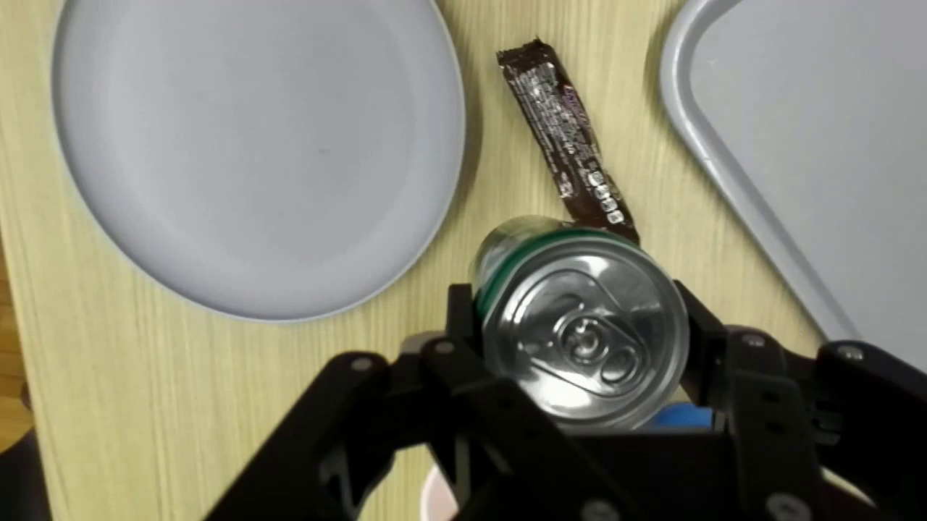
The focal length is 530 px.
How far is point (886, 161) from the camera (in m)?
0.32
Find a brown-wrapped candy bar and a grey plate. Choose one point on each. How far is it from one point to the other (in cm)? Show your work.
Brown-wrapped candy bar: at (568, 137), depth ≈ 30.2 cm
Grey plate: at (254, 144), depth ≈ 34.6 cm
Difference across the image ≈ 19.6 cm
Depth difference = 34.6 - 30.2 = 4.4 cm
Distance = √(difference across the image² + depth difference²) = √(19.6² + 4.4²) = 20.1 cm
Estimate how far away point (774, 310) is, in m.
0.34
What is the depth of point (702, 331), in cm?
13.5
